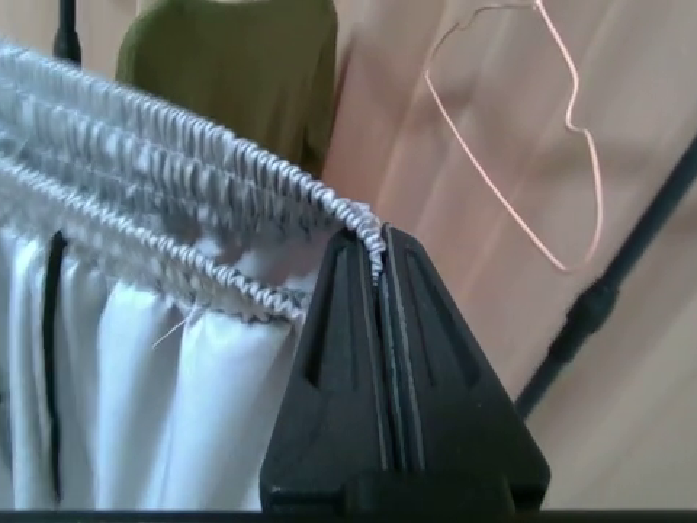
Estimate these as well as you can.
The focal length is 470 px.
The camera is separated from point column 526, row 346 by 75.6cm.
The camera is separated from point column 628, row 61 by 55.4cm.
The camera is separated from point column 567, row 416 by 78.4cm.
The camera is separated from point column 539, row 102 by 60.8cm.
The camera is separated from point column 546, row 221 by 66.5cm.
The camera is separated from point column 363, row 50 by 65.9cm.
